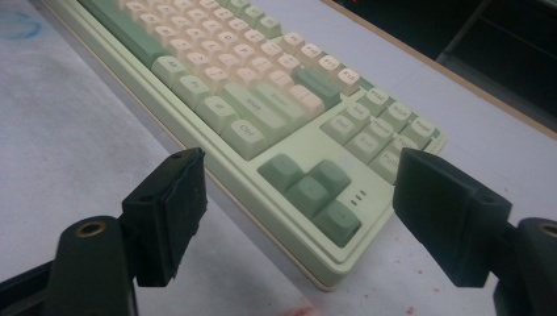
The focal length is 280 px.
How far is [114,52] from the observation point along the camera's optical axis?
0.612ft

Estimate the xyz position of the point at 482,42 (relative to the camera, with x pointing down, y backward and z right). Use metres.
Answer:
(-0.543, -1.319, 0.976)

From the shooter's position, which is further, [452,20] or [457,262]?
[452,20]

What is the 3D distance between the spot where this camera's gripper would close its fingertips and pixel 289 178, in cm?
3.4

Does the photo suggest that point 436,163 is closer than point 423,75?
Yes

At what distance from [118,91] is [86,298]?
6.90 inches

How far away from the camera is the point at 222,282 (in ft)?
0.42

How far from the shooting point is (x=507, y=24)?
1.24m

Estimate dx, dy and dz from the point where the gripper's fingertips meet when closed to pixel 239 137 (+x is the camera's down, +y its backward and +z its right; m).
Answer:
(-0.015, -0.043, -0.028)

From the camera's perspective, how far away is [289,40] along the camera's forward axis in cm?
22.9

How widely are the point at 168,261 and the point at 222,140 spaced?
0.311 ft

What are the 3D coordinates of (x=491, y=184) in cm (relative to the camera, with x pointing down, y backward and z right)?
(2.3, -24.0, 18.5)

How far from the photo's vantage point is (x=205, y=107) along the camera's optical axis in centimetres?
16.2

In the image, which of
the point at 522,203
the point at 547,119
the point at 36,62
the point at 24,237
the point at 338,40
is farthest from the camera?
the point at 547,119

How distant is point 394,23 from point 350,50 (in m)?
1.48

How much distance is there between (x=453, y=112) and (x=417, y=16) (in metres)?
1.46

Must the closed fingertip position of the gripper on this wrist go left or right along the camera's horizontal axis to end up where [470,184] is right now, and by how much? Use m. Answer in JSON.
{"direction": "right", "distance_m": 0.041}

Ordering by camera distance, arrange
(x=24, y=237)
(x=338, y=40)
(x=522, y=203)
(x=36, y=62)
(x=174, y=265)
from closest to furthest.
(x=174, y=265) → (x=24, y=237) → (x=36, y=62) → (x=522, y=203) → (x=338, y=40)

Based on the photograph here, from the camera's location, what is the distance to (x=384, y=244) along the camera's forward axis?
168 millimetres

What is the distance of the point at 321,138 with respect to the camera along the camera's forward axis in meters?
0.18

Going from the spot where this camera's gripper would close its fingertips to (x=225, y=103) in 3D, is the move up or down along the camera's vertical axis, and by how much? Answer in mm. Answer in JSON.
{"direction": "up", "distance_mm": 36}

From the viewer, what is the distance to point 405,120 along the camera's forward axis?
0.640ft

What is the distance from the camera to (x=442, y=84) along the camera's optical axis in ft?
1.16

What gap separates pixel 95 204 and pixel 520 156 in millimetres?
373

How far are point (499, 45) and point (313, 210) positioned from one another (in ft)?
5.31

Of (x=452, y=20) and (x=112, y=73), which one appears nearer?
(x=112, y=73)

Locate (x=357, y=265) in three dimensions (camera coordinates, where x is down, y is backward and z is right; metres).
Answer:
(0.058, -0.154, 0.045)
